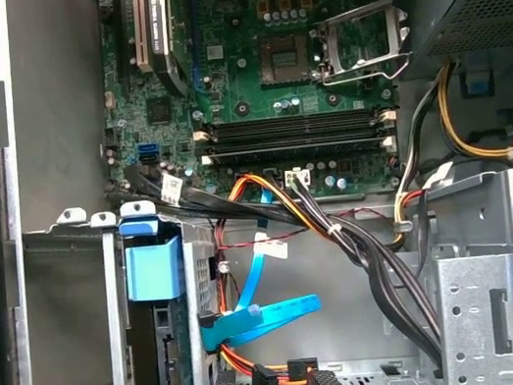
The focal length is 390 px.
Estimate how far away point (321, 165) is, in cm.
31.0
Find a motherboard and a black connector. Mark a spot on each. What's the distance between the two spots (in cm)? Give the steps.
Motherboard: at (219, 95), depth ~ 33.1 cm
Black connector: at (263, 376), depth ~ 15.8 cm
Offset across the image ~ 18.0 cm
Depth offset = 33.1 - 15.8 = 17.3 cm
Distance = sqrt(offset across the image**2 + depth offset**2) = sqrt(18.0**2 + 17.3**2) = 25.0 cm
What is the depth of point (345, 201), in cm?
32.8
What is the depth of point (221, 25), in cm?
33.3
